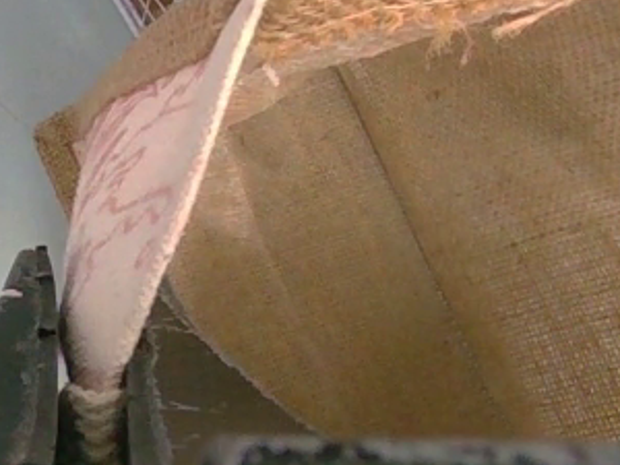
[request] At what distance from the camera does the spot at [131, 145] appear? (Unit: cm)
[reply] Maybe 11.1 centimetres.
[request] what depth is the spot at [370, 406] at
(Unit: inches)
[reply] Around 14.6 inches.
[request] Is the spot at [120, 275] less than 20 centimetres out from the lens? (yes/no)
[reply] yes
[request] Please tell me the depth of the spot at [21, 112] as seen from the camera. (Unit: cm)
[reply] About 37.1 centimetres from the camera.
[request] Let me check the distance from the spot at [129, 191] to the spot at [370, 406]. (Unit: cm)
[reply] approx 27.6 centimetres
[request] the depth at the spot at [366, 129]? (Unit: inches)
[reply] About 15.0 inches from the camera.
